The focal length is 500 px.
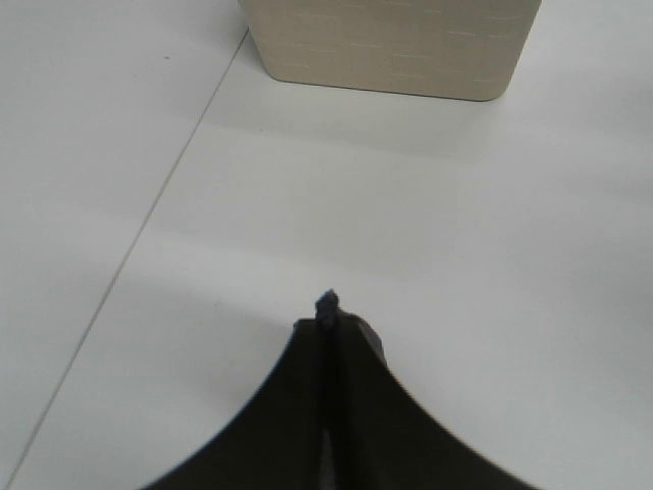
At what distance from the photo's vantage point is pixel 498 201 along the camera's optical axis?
1.796 ft

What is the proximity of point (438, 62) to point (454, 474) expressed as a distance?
0.558 metres

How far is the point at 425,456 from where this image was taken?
65mm

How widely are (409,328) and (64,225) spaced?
422 mm

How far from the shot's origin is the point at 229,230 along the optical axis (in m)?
0.575

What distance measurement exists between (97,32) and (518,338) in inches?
28.07

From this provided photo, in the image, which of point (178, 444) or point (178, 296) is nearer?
point (178, 444)

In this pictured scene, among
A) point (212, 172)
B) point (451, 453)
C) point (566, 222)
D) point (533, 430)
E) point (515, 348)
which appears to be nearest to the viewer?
point (451, 453)

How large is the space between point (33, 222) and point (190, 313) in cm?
24.5

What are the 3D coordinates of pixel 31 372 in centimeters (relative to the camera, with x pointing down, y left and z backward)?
(15.5, 30.5, -52.8)

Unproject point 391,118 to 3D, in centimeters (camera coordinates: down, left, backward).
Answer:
(-12.7, -8.2, -61.8)

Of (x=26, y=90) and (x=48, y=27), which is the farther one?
(x=48, y=27)

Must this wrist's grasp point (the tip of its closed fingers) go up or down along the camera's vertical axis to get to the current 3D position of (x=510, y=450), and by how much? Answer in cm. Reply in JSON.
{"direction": "down", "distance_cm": 16.4}

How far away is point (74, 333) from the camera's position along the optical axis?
21.34 inches

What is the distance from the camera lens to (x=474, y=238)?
53.1 cm

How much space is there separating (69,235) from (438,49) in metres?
0.472

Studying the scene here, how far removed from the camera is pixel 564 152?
56.4 centimetres

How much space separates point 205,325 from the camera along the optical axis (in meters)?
0.527

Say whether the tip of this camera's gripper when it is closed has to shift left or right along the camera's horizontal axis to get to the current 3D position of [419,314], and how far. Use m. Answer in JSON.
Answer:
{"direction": "right", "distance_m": 0.095}

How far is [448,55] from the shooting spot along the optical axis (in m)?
0.553

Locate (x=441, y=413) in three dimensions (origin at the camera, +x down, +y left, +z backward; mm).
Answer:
(172, -105, -457)

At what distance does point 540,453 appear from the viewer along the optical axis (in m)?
0.432

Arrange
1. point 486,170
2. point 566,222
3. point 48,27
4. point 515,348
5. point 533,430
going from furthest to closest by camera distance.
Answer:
point 48,27, point 486,170, point 566,222, point 515,348, point 533,430

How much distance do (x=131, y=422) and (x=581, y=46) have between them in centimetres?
66.7

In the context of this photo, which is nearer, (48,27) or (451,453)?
(451,453)

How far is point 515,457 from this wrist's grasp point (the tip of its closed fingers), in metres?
0.391

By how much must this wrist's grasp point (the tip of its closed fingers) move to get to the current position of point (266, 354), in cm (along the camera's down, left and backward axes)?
(10.0, 5.8, -38.3)
